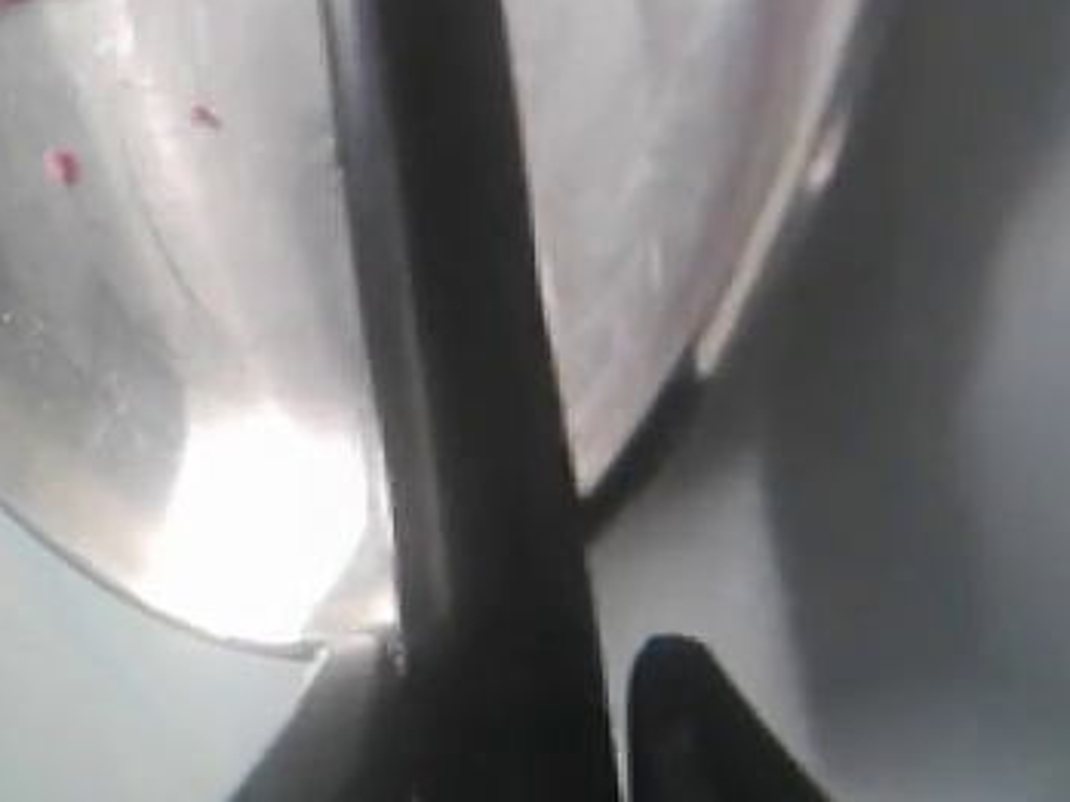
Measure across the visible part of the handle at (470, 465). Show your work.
Real size: about 1.2 cm
Opposite edges: (389, 476), (566, 453)
Apparent size = sqrt((566 - 389)^2 + (476 - 453)^2) = 178 px
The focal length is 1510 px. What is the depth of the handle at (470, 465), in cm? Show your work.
Distance from the camera = focal length * real size / apparent size = 1510 * 1.2 / 178 = 10.2 cm
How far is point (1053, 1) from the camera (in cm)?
9.7
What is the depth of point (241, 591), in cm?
18.4
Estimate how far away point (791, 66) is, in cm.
10.5
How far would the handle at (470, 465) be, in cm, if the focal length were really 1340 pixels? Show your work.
Distance from the camera = focal length * real size / apparent size = 1340 * 1.2 / 178 = 9.0 cm
